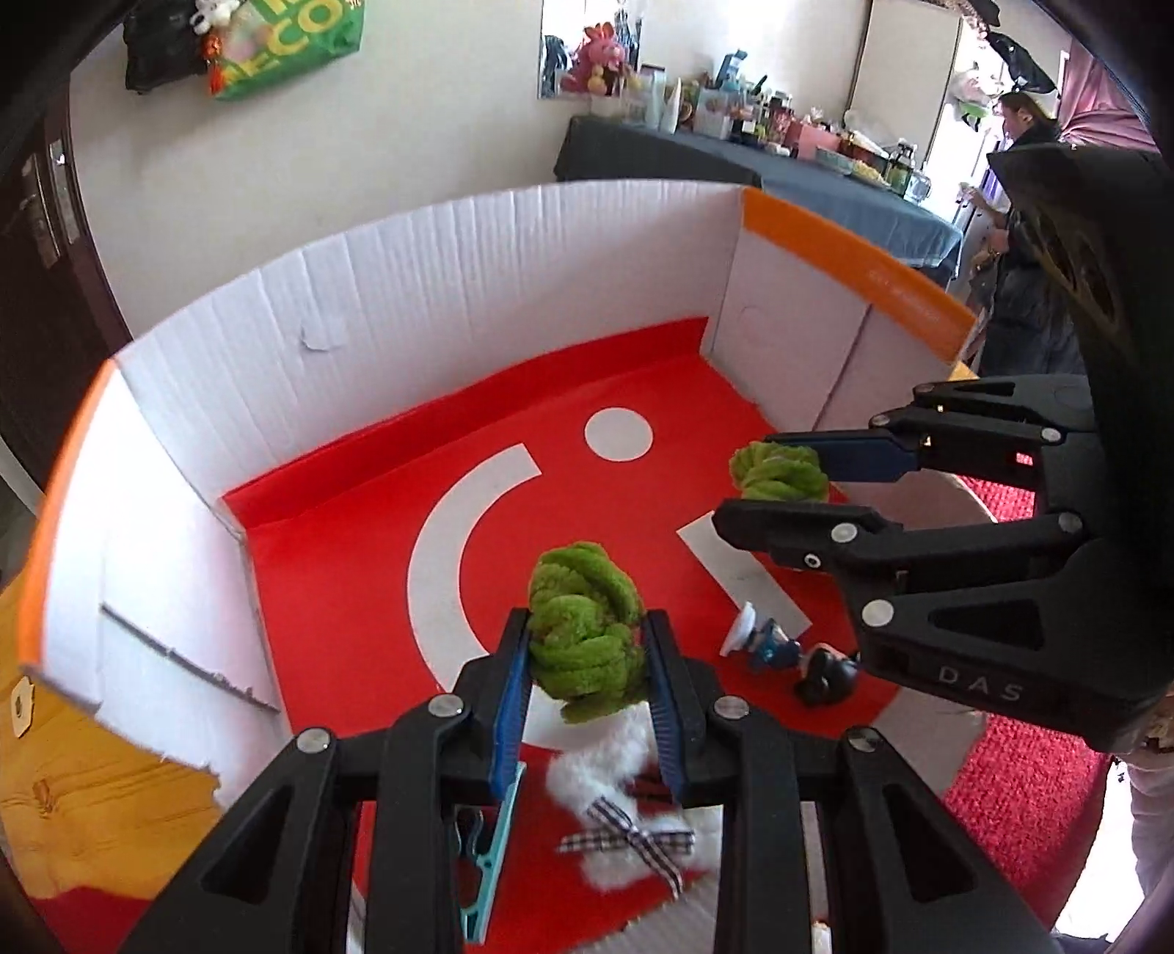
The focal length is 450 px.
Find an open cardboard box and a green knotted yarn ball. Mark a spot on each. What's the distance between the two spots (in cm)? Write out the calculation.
Open cardboard box: pixel (470, 279), depth ≈ 15.3 cm
Green knotted yarn ball: pixel (584, 635), depth ≈ 10.0 cm
Gap in the image plane ≈ 12.5 cm
Depth gap = 15.3 − 10.0 = 5.3 cm
Distance = √(gap in the image plane² + depth gap²) = √(12.5² + 5.3²) = 13.6 cm
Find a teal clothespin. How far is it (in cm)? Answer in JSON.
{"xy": [493, 861], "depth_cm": 9.4}
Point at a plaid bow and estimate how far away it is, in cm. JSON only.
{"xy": [632, 834], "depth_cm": 9.9}
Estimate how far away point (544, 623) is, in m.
0.10
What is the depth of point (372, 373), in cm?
15.6
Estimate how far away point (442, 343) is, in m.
0.17
